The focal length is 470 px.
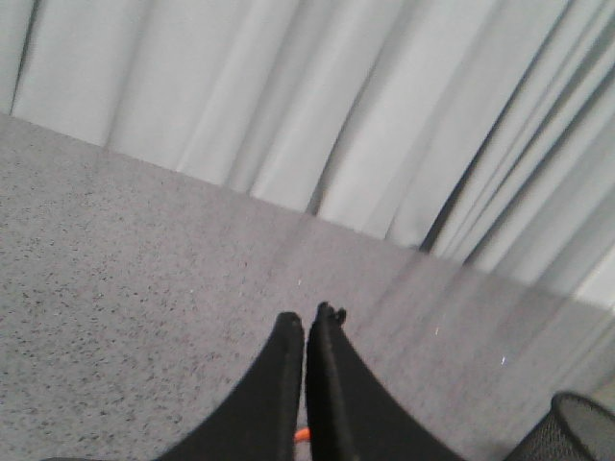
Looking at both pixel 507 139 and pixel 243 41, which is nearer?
pixel 243 41

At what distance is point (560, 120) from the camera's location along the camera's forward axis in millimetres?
760

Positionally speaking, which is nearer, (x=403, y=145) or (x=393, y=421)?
(x=393, y=421)

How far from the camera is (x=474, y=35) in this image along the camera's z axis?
627mm

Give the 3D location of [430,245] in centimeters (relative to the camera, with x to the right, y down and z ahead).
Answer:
(22.0, 6.1, 85.7)

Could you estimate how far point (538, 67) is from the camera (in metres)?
0.71

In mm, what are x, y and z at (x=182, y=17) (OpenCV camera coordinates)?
(-144, -221, 546)

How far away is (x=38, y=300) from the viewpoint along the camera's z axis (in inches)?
13.35

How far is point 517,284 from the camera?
2.968 ft

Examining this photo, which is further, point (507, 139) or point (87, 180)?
point (507, 139)

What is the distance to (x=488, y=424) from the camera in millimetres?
469

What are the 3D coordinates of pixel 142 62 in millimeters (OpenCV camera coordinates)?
(-196, -176, 565)

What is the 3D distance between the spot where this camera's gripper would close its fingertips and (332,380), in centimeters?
3.5

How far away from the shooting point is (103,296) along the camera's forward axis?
0.37m

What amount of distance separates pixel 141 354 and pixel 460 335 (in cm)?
42.0

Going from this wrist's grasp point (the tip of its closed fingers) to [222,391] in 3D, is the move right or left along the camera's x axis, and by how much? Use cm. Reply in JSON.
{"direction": "left", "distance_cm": 6.2}

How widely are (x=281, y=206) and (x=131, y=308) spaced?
34.1 cm

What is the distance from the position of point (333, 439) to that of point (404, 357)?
0.46 metres

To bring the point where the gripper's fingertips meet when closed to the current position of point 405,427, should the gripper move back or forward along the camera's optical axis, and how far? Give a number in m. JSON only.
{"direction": "back", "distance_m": 0.047}

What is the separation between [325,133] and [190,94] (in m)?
0.19

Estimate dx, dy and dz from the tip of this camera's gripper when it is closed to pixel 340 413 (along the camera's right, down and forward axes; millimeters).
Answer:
(5, -2, -44)

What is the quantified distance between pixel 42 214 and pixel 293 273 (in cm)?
25.8

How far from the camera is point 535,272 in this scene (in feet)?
3.08

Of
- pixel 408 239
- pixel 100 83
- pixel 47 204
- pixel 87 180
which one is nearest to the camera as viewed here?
pixel 47 204

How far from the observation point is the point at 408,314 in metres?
0.59

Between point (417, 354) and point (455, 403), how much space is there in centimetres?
6.4

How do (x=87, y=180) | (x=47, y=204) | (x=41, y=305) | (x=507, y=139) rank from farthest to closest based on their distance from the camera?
(x=507, y=139) → (x=87, y=180) → (x=47, y=204) → (x=41, y=305)
